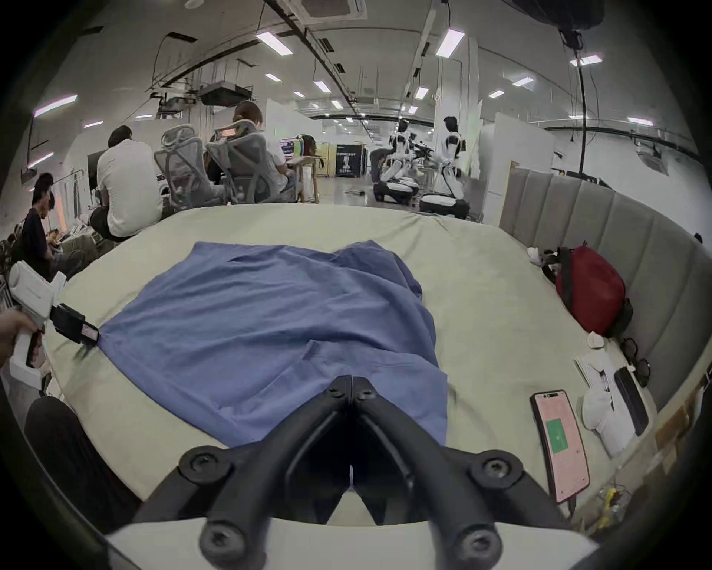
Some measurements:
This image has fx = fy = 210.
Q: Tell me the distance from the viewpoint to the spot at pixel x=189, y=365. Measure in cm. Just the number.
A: 21.1
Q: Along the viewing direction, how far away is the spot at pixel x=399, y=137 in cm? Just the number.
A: 296.0
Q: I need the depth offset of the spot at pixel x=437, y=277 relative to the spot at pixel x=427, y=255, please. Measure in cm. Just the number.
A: -9.5
